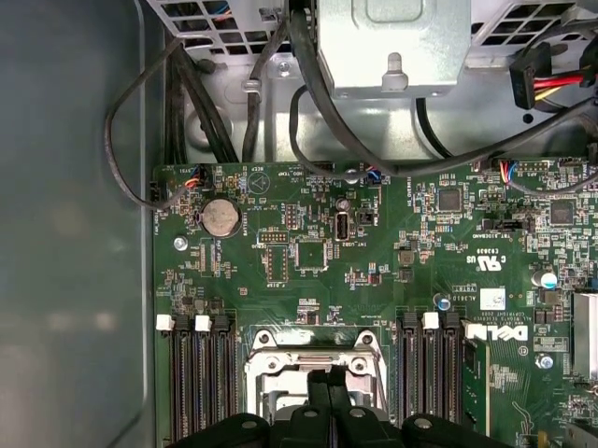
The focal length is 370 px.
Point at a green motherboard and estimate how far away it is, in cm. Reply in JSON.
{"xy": [462, 273], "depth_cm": 19.6}
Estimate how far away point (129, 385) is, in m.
0.185
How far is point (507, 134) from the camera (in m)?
0.208
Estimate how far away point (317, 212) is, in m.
0.200
